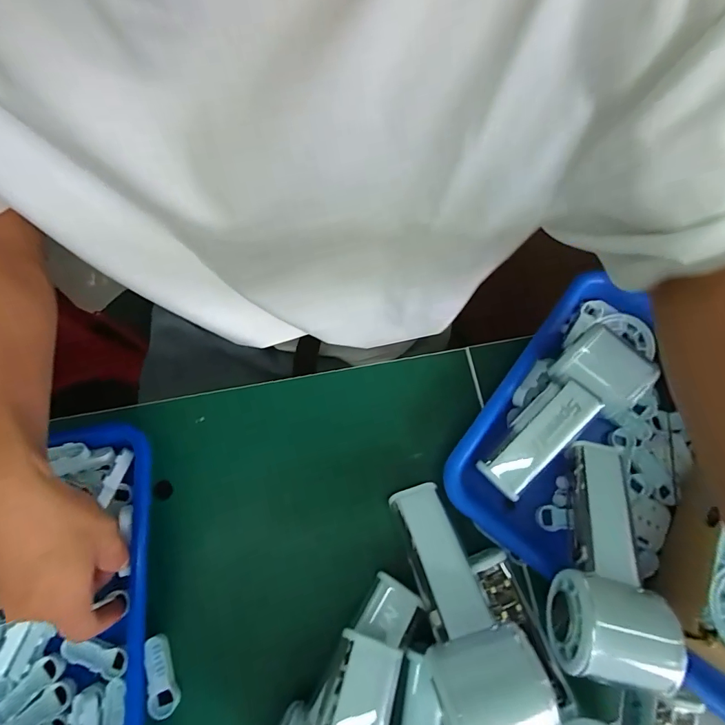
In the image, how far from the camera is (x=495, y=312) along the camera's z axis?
509mm

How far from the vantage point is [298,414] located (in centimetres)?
41.2

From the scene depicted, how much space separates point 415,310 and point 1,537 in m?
0.298

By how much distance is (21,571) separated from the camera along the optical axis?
0.713ft

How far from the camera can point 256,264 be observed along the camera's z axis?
24.8 centimetres

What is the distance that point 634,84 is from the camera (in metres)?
0.149

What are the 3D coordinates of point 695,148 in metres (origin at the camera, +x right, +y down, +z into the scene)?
(0.126, -0.081, 0.150)

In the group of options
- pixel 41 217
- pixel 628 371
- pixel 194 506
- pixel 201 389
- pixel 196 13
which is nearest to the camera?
pixel 196 13

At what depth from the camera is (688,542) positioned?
279 mm

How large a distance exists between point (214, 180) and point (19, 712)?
0.378 meters

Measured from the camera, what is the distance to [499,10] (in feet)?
0.450

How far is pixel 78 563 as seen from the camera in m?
0.232

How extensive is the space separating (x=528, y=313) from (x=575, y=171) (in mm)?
290

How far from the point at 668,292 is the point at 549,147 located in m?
0.104

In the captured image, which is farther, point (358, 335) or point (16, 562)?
point (358, 335)

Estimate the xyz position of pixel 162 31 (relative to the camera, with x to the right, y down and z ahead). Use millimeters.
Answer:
(-75, -124, 148)

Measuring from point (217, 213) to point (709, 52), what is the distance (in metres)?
0.210

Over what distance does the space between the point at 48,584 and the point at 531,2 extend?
13.81 inches

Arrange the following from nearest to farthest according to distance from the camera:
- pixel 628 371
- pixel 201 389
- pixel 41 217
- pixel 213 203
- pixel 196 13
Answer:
pixel 196 13, pixel 213 203, pixel 41 217, pixel 628 371, pixel 201 389

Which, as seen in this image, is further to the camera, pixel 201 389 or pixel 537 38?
pixel 201 389

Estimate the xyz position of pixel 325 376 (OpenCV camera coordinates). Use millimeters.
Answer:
(-39, 15, 417)

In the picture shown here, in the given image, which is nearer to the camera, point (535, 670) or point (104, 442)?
point (535, 670)

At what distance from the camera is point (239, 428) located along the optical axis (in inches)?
15.65
